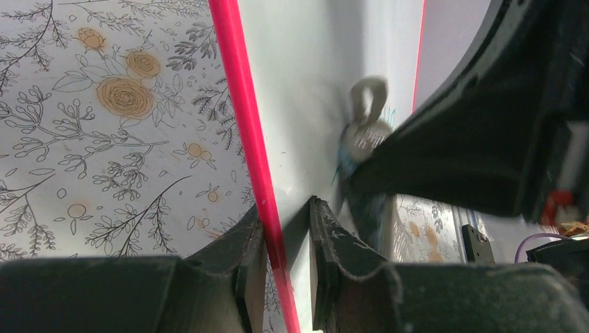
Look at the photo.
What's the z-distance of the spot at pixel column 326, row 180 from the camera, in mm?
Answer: 157 millimeters
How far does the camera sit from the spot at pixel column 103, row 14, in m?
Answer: 0.251 meters
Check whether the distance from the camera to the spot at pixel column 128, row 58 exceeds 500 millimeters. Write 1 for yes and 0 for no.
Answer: 0
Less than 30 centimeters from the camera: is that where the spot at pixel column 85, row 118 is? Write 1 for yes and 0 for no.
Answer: 1
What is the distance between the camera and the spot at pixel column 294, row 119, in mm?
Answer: 113 millimeters
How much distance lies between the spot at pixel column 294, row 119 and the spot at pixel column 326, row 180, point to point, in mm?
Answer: 53 millimeters
